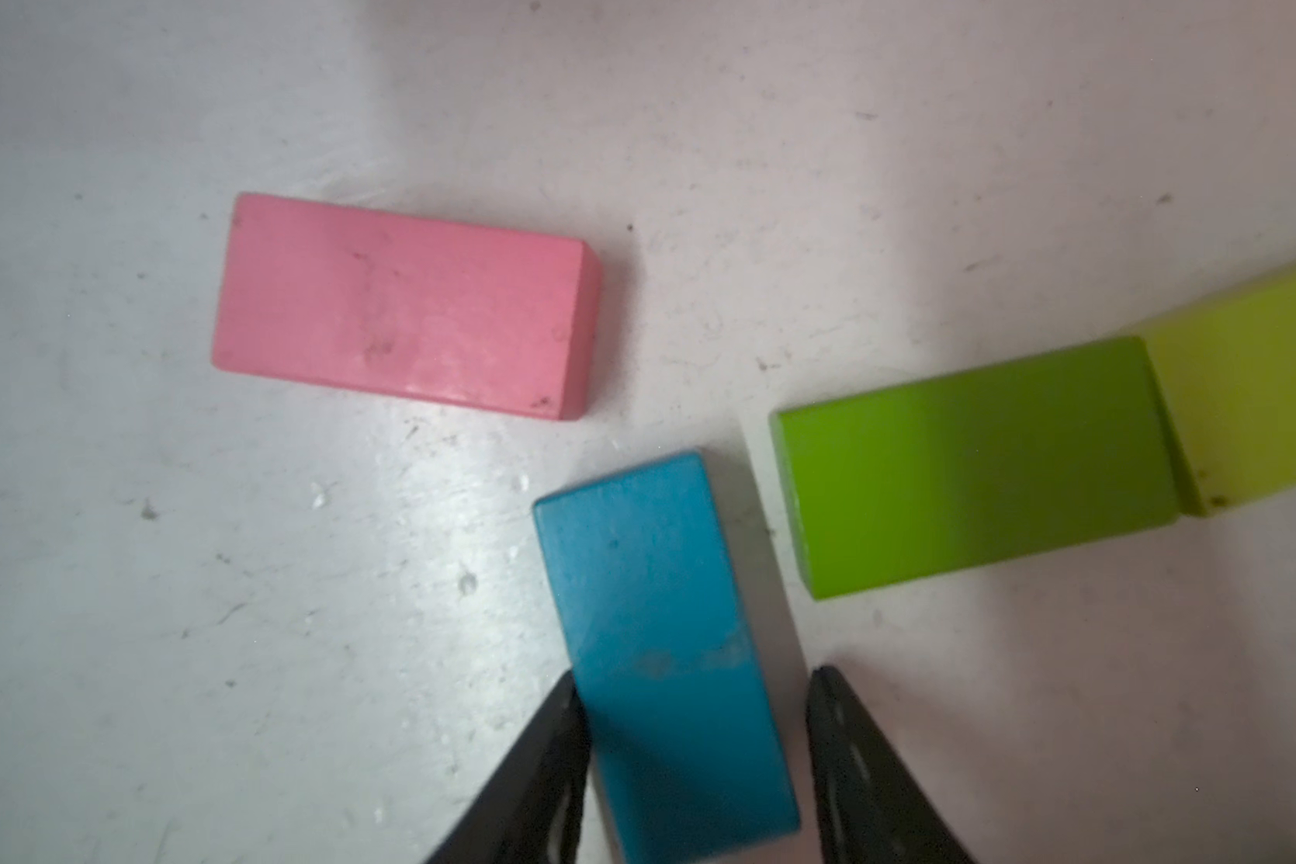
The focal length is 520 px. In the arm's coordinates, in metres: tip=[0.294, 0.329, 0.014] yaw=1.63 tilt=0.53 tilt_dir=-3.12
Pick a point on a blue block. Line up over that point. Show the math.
Blue block: at (663, 619)
Going straight down, the gripper lands at: (710, 697)
Error right in the image ≈ -0.008 m
Error up in the image ≈ 0.017 m
Image right, in the arm's axes = (cos(yaw), sin(yaw)) = (cos(1.63), sin(1.63)) = (-0.059, 0.998)
Image up, in the arm's axes = (-sin(yaw), cos(yaw)) = (-0.998, -0.059)
Move = error right * image right + error up * image up = -0.008 * (-0.059, 0.998) + 0.017 * (-0.998, -0.059) = (-0.016, -0.009) m
Goal = tip + move = (0.294, 0.329) + (-0.016, -0.009) = (0.278, 0.320) m
Distance to move = sqrt((-0.016)^2 + (-0.009)^2) = 0.018 m
Already lined up (within 0.02 m)? 0.018 < 0.02, so yes
